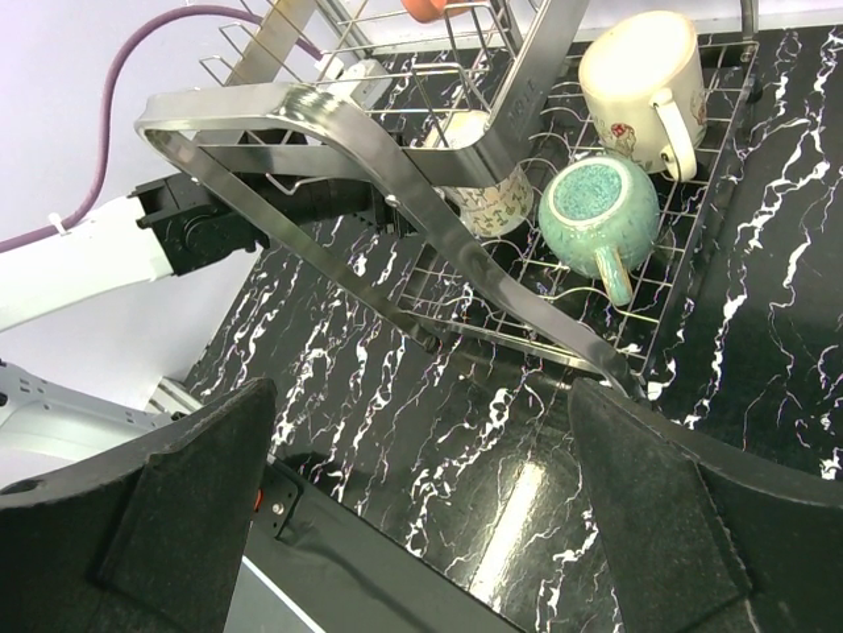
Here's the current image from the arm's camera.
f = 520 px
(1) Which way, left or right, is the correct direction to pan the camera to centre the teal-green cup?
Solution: right
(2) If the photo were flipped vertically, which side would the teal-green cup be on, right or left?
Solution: right
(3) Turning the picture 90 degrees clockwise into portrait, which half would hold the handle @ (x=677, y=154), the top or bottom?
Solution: bottom
